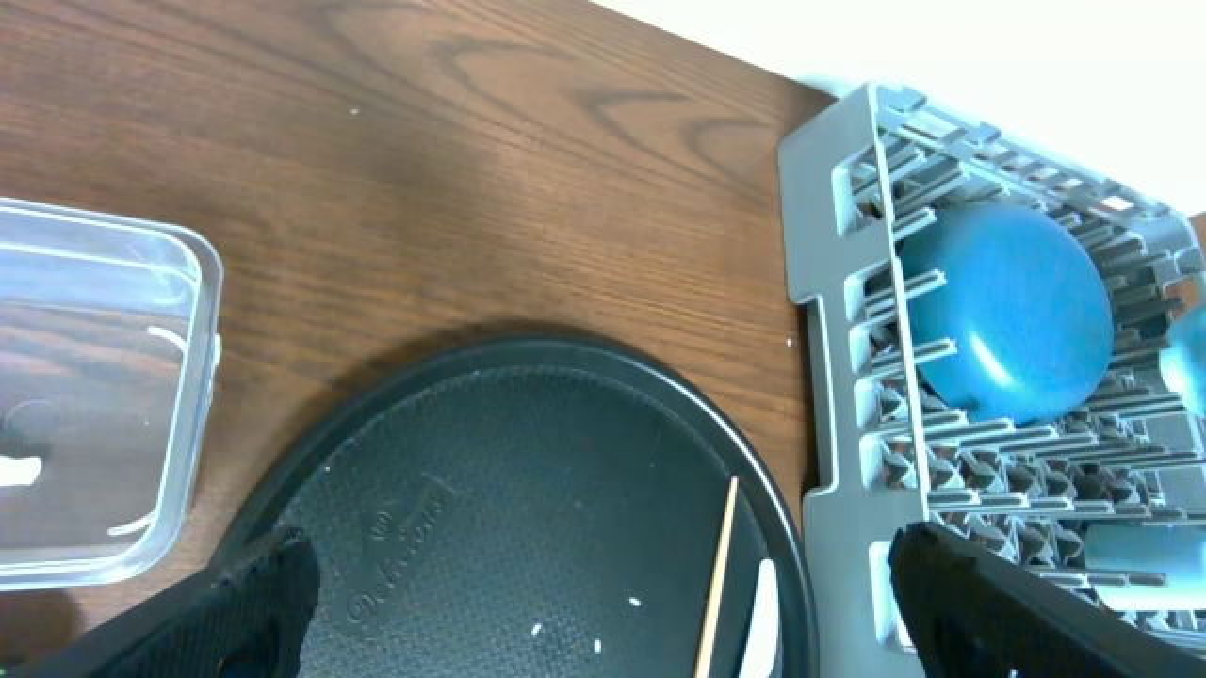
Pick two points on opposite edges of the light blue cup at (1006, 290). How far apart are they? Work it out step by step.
Real span ≈ 17.3 cm
Edge pixels: (995, 207), (1026, 423)
Apparent span = √((1026 - 995)² + (423 - 207)²) = 218 px
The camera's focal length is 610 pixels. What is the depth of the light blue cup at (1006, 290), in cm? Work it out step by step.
Depth = focal length × real span / apparent span = 610 × 17.3 / 218 = 48.4 cm
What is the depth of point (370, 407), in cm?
33.5
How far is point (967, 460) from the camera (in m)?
0.522
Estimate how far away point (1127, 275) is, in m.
0.693
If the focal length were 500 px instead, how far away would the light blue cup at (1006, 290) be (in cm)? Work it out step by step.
Depth = focal length × real span / apparent span = 500 × 17.3 / 218 = 39.7 cm
